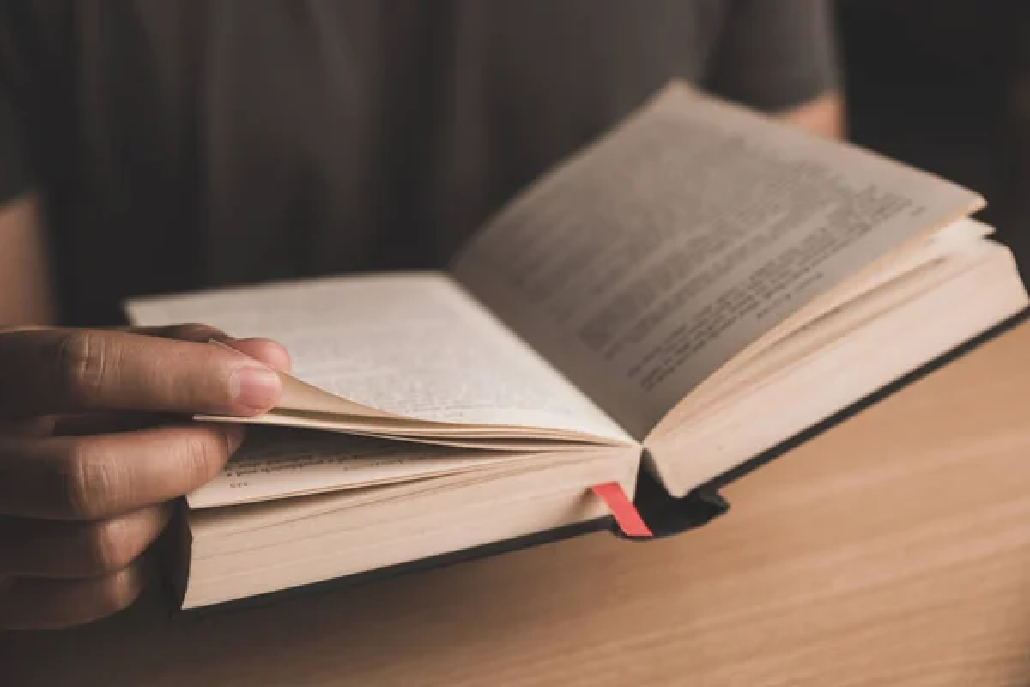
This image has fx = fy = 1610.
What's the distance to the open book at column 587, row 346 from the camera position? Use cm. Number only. 43.7
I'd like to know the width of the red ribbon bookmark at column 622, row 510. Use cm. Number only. 0.6
